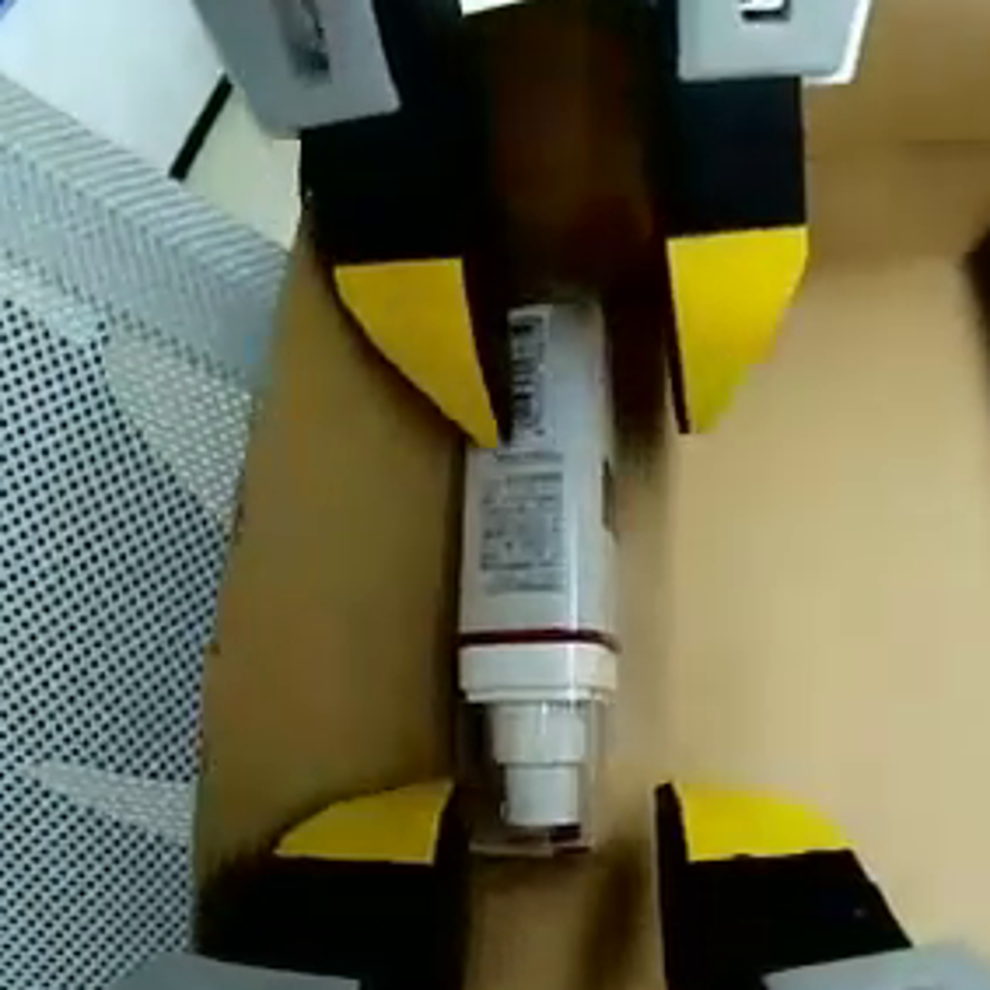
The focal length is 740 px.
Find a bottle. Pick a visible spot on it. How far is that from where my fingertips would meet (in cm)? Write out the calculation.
Where the fingertips would meet: pixel (616, 764), depth ≈ 12.8 cm
Bottle: pixel (540, 491), depth ≈ 13.6 cm
Forward = object depth − fingertip depth = 13.6 − 12.8 = 0.8 cm
Right of the fingertips ≈ -1.4 cm
Down from the fingertips ≈ -5.0 cm
Total distance = √(forward² + right² + down²) = √(0.8² + (-1.4)² + (-5.0)²) = 5.3 cm
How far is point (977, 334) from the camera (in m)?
0.158
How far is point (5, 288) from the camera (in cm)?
15.6
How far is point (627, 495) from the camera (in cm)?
16.8
